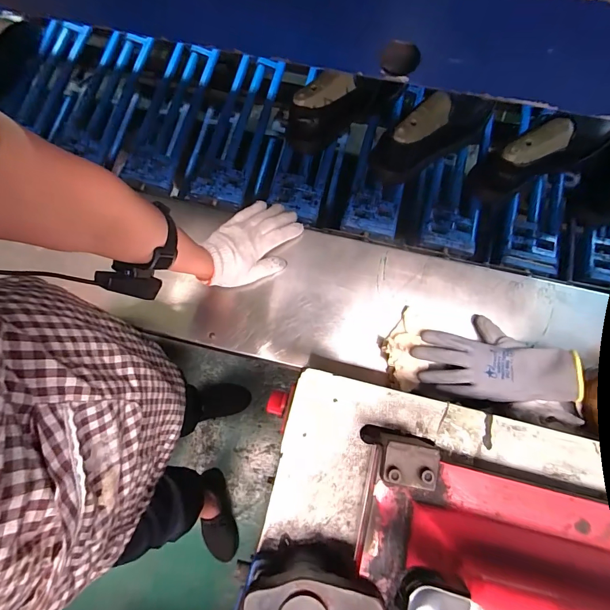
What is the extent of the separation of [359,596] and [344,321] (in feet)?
1.15

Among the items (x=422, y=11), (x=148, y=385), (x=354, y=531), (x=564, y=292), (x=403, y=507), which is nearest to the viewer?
(x=422, y=11)

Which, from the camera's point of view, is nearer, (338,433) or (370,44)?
(370,44)

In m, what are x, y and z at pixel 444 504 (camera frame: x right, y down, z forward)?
(0.126, 0.180, 0.326)

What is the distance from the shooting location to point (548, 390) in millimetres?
493

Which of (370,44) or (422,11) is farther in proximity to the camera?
(370,44)

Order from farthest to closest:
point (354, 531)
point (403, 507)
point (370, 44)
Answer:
point (354, 531)
point (403, 507)
point (370, 44)

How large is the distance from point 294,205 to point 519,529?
543mm

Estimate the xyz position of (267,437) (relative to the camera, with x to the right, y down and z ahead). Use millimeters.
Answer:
(-126, 451, 1226)

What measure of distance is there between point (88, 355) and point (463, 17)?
16.60 inches

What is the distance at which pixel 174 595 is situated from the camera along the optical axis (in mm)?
1084

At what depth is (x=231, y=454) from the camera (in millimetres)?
1218

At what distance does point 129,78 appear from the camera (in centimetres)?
94.2

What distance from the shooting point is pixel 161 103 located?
3.169ft

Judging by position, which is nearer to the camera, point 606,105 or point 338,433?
point 606,105

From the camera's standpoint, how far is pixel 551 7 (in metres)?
0.20

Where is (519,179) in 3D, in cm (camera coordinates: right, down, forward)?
(38.1, -22.3, 64.2)

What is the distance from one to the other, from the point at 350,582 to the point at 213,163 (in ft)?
2.19

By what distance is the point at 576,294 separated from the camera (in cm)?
57.3

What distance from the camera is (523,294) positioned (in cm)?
57.9

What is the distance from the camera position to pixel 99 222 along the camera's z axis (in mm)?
317

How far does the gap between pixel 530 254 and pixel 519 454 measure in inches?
14.85

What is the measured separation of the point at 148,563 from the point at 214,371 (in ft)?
2.15
